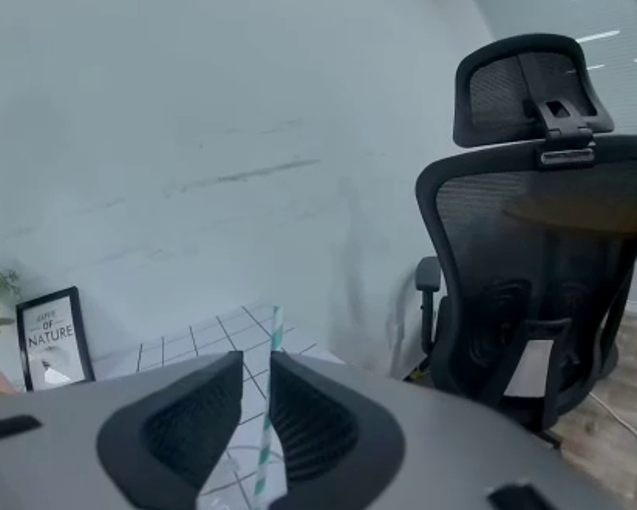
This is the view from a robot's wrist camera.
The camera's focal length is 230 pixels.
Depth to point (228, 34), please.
44.6 cm
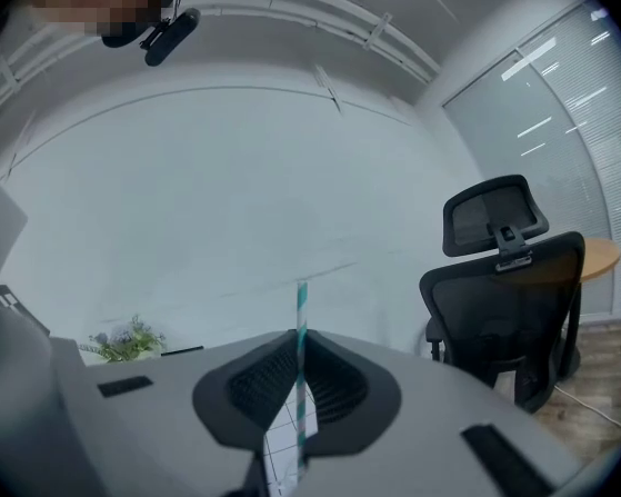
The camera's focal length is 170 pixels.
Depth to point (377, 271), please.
78.0 cm
